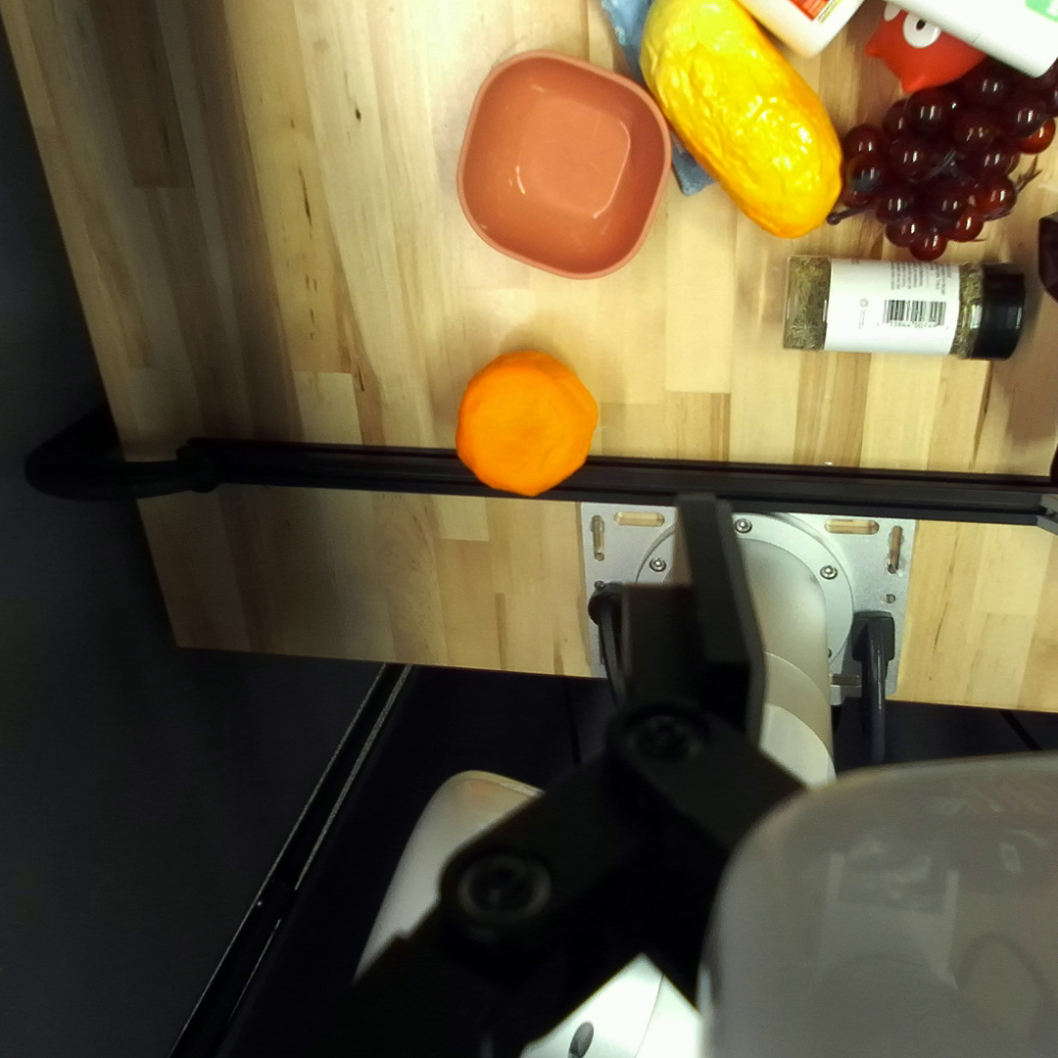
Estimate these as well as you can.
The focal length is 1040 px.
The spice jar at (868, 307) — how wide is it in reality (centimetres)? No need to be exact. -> 4 centimeters
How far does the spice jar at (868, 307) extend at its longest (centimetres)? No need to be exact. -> 11 centimeters
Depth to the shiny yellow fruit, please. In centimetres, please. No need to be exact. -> 44 centimeters
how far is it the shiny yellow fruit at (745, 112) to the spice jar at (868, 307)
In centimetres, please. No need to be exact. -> 10 centimeters
